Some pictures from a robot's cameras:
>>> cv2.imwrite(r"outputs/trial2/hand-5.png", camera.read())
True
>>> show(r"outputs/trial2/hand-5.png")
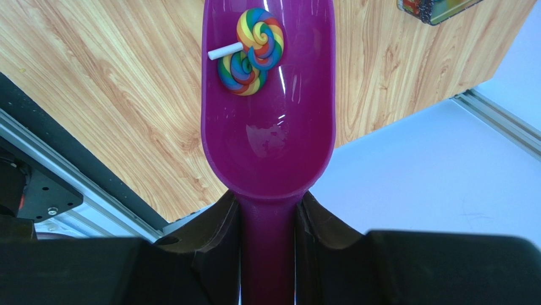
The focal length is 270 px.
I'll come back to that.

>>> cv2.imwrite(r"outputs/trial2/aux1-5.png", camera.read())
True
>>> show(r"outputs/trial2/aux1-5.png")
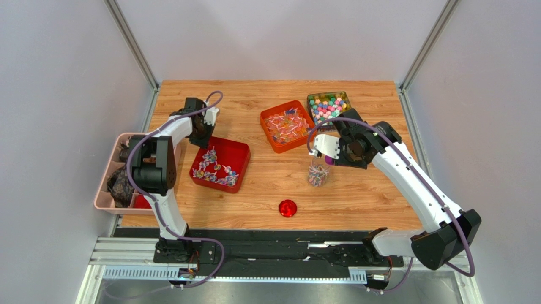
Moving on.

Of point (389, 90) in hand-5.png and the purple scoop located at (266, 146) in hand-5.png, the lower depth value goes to the purple scoop located at (266, 146) in hand-5.png.
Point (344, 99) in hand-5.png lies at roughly 433 mm from the camera.
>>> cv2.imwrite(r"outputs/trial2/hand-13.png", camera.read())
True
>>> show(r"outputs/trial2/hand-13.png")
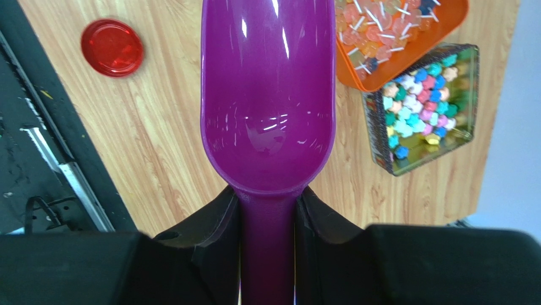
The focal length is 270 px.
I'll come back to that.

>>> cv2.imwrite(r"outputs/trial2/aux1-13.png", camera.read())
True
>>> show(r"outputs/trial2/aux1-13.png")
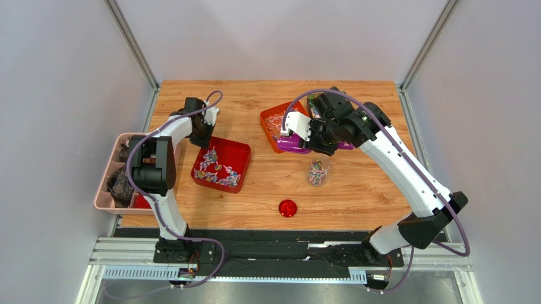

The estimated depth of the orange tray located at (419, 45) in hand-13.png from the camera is 398 mm.
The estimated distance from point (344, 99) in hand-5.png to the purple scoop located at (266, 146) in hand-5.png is 335 mm.
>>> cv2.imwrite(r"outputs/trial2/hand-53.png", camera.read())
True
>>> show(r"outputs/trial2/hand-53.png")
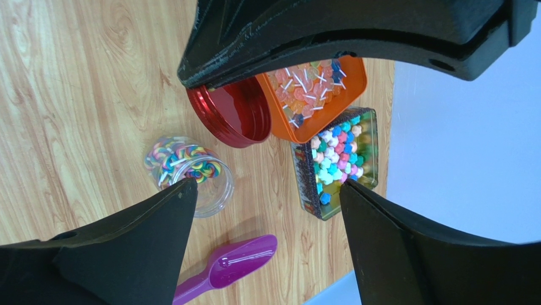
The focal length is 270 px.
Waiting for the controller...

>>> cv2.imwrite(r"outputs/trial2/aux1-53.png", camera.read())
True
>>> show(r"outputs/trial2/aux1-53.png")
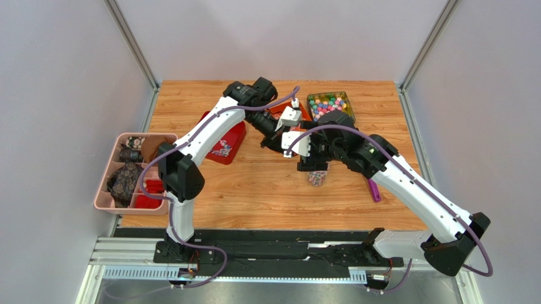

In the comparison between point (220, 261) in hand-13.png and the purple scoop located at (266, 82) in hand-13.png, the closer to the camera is point (220, 261) in hand-13.png.
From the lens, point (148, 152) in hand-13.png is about 383 mm away.
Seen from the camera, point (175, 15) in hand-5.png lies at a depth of 256 mm.
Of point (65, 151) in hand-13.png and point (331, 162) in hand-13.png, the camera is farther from point (331, 162) in hand-13.png.
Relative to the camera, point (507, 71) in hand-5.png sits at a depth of 528 mm.
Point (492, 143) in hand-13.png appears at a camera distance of 569 mm.
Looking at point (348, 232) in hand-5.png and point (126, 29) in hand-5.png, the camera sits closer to point (348, 232) in hand-5.png.
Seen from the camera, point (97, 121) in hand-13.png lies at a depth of 348 mm.
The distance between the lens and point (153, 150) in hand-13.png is 384 mm.
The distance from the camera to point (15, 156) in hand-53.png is 279 mm.
